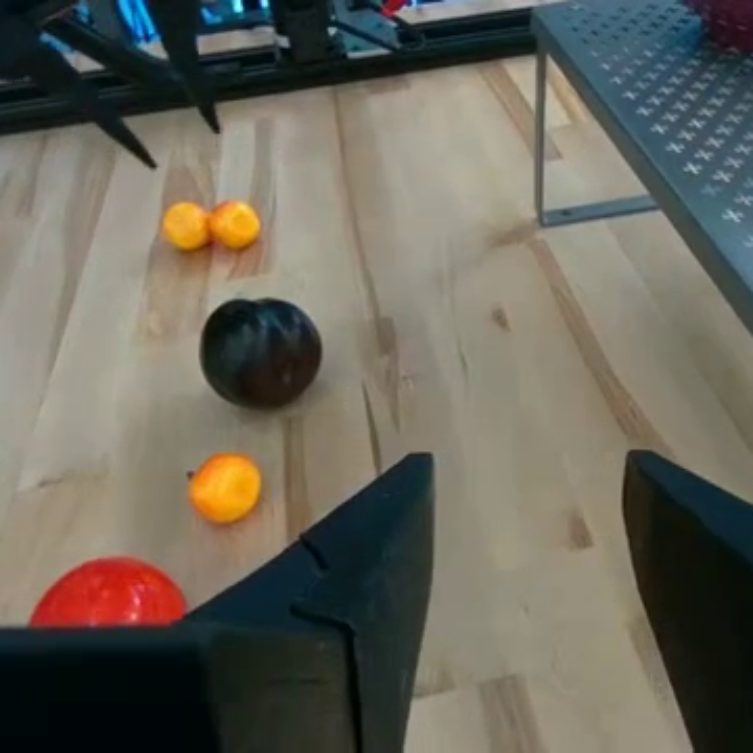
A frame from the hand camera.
The width across the small orange fruit at (224, 482) works out to 3.0 cm.
In the comparison between the red ball and the small orange fruit at (224, 482), the closer to the camera is the red ball.
